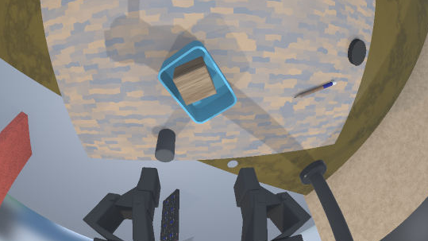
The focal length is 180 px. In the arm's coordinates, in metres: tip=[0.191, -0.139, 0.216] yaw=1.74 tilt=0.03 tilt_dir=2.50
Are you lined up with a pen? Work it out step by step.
Pen: pixel (316, 89)
Where the gripper would land: (192, 90)
Gap right in the image ≈ 0.233 m
Gap up in the image ≈ -0.011 m
Image right, in the arm's axes = (cos(yaw), sin(yaw)) = (cos(1.74), sin(1.74)) = (-0.168, 0.986)
Image up, in the arm's axes = (-sin(yaw), cos(yaw)) = (-0.986, -0.168)
Move = gap right × image right + gap up × image up = 0.233 × (-0.168, 0.986) + (-0.011) × (-0.986, -0.168) = (-0.028, 0.232) m
Goal = tip + move = (0.191, -0.139) + (-0.028, 0.232) = (0.163, 0.093) m
Length of the move = √((-0.028)² + 0.232²) = 0.234 m
Lined up (within 0.02 m)? 0.234 ≥ 0.02, so no
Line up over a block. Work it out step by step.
Block: pixel (194, 80)
Where the gripper would land: (192, 90)
Gap right in the image ≈ 0.002 m
Gap up in the image ≈ 0.014 m
Image right, in the arm's axes = (cos(yaw), sin(yaw)) = (cos(1.74), sin(1.74)) = (-0.168, 0.986)
Image up, in the arm's axes = (-sin(yaw), cos(yaw)) = (-0.986, -0.168)
Move = gap right × image right + gap up × image up = 0.002 × (-0.168, 0.986) + 0.014 × (-0.986, -0.168) = (-0.014, 0.000) m
Goal = tip + move = (0.191, -0.139) + (-0.014, 0.000) = (0.177, -0.139) m
Length of the move = √((-0.014)² + 0.000²) = 0.014 m
Lined up before moving (within 0.02 m)? 0.014 < 0.02, so yes
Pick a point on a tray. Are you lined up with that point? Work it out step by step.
Tray: pixel (207, 104)
Where the gripper would land: (192, 90)
Gap right in the image ≈ 0.027 m
Gap up in the image ≈ -0.047 m
Image right, in the arm's axes = (cos(yaw), sin(yaw)) = (cos(1.74), sin(1.74)) = (-0.168, 0.986)
Image up, in the arm's axes = (-sin(yaw), cos(yaw)) = (-0.986, -0.168)
Move = gap right × image right + gap up × image up = 0.027 × (-0.168, 0.986) + (-0.047) × (-0.986, -0.168) = (0.042, 0.035) m
Goal = tip + move = (0.191, -0.139) + (0.042, 0.035) = (0.233, -0.104) m
Length of the move = √(0.042² + 0.035²) = 0.055 m
Lined up (within 0.02 m)? 0.055 ≥ 0.02, so no
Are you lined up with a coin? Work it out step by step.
Coin: pixel (232, 164)
Where the gripper would land: (192, 90)
Gap right in the image ≈ 0.095 m
Gap up in the image ≈ -0.202 m
Image right, in the arm's axes = (cos(yaw), sin(yaw)) = (cos(1.74), sin(1.74)) = (-0.168, 0.986)
Image up, in the arm's axes = (-sin(yaw), cos(yaw)) = (-0.986, -0.168)
Move = gap right × image right + gap up × image up = 0.095 × (-0.168, 0.986) + (-0.202) × (-0.986, -0.168) = (0.183, 0.128) m
Goal = tip + move = (0.191, -0.139) + (0.183, 0.128) = (0.374, -0.011) m
Length of the move = √(0.183² + 0.128²) = 0.223 m
Lined up (within 0.02 m)? 0.223 ≥ 0.02, so no
